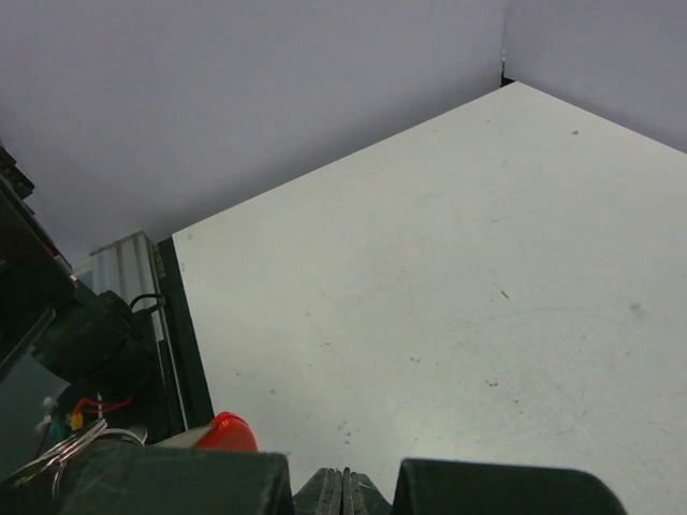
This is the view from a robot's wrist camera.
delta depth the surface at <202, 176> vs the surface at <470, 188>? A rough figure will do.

Roughly 132 mm

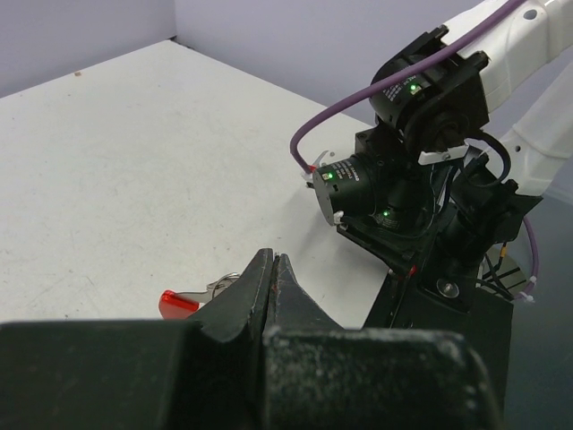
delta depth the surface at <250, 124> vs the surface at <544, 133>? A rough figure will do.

Roughly 302 mm

